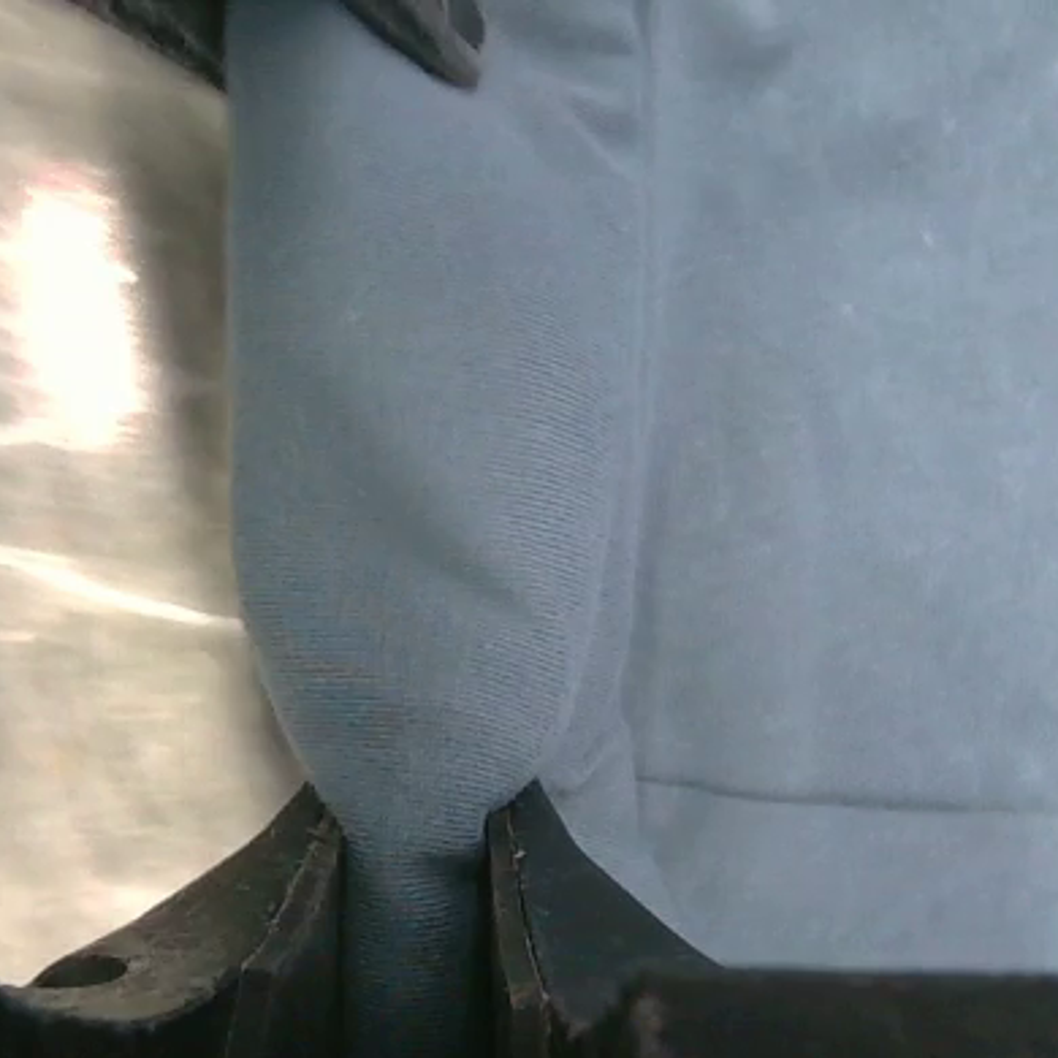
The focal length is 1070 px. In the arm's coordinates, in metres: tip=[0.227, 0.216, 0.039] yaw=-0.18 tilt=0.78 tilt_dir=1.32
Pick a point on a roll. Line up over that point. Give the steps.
Roll: at (405, 408)
Spot straight below the gripper: (428, 777)
Gap right in the picture ≈ -0.002 m
Gap up in the picture ≈ 0.046 m
Picture right, in the arm's axes = (cos(yaw), sin(yaw)) = (cos(-0.18), sin(-0.18)) = (0.984, -0.179)
Picture up, in the arm's axes = (-sin(yaw), cos(yaw)) = (0.179, 0.984)
Move = gap right × picture right + gap up × picture up = -0.002 × (0.984, -0.179) + 0.046 × (0.179, 0.984) = (0.006, 0.046) m
New position = tip + move = (0.227, 0.216) + (0.006, 0.046) = (0.233, 0.262) m
Distance to move = √(0.006² + 0.046²) = 0.046 m
Already lined up (within 0.02 m)? 0.046 ≥ 0.02, so no
